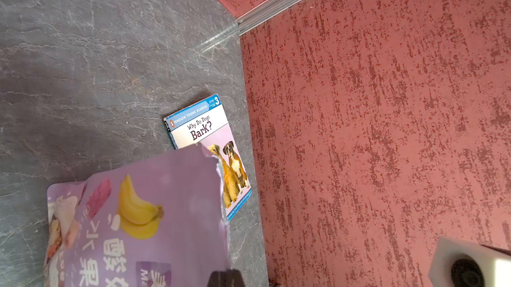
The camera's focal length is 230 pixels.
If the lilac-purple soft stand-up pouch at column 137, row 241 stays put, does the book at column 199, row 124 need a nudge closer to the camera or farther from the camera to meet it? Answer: closer
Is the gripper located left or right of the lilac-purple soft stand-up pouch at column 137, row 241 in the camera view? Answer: right
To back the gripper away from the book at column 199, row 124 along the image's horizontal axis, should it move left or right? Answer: right
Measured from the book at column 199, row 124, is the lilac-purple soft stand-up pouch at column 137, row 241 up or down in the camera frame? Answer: down
